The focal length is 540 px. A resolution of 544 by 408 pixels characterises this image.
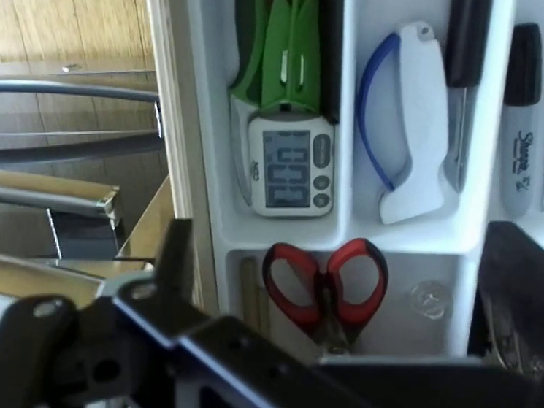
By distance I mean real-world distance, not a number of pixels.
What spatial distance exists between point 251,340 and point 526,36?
32.7 centimetres

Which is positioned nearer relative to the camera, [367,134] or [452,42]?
[452,42]

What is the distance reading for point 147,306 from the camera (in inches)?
4.31

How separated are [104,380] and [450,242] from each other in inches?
12.66

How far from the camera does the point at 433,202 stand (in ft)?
1.317

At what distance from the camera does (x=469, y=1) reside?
0.333m

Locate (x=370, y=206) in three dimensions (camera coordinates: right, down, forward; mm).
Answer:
(74, 2, 411)

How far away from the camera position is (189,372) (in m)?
0.092

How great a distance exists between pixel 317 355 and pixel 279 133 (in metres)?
0.199

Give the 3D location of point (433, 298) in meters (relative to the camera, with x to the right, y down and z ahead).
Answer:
(0.129, 0.076, 0.446)

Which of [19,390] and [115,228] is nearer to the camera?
[19,390]

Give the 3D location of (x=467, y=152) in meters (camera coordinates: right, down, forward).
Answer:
(0.136, -0.036, 0.384)

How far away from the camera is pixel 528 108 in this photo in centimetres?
36.8

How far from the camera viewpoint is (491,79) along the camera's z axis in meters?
0.343

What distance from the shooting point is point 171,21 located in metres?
0.292

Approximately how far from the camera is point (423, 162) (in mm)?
386

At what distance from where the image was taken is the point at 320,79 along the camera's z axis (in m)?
0.376

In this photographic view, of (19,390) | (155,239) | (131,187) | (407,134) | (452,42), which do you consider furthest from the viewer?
(131,187)

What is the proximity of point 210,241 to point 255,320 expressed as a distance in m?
0.098

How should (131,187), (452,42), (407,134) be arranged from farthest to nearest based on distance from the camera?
(131,187), (407,134), (452,42)

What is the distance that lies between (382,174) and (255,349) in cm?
31.5

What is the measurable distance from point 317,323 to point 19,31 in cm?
106.1

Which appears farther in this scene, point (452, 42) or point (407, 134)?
point (407, 134)
